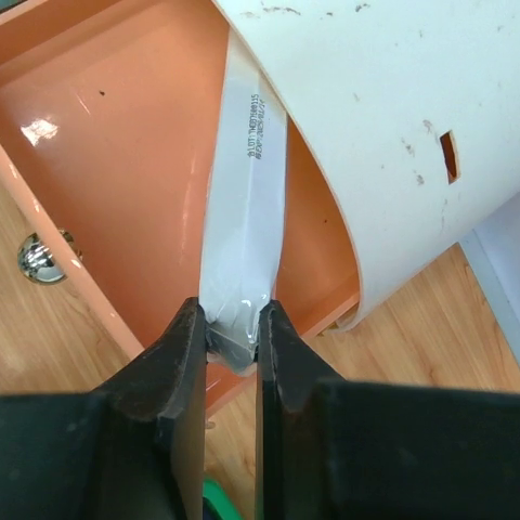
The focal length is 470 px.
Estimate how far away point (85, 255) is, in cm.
21.2
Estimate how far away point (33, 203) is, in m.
0.15
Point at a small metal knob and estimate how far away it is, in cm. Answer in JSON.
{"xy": [40, 270], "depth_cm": 18.4}
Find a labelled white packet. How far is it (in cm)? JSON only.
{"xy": [245, 208], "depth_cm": 14.3}
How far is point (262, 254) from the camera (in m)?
0.14
